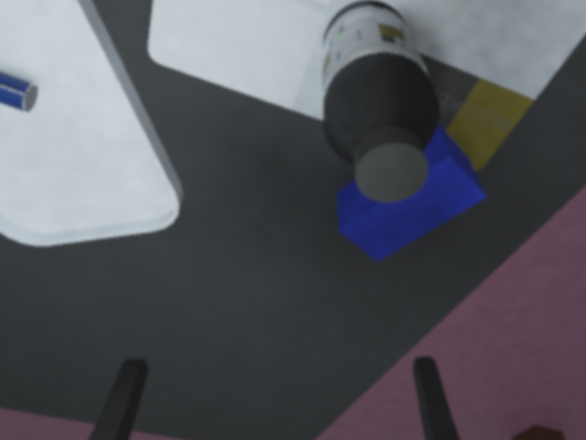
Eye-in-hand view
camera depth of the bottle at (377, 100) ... 0.187 m
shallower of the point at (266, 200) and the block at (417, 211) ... The block at (417, 211)
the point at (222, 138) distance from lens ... 0.341 m
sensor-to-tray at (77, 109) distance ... 0.328 m
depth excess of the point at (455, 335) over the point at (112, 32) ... 1.342 m
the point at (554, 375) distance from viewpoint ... 1.797 m
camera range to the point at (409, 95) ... 0.188 m
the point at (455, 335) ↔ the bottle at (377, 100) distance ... 1.638 m
